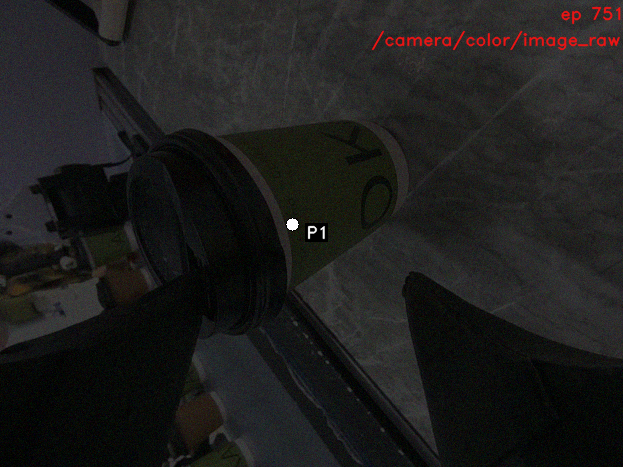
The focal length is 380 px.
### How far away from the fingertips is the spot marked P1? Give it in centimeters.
Around 2 centimetres.

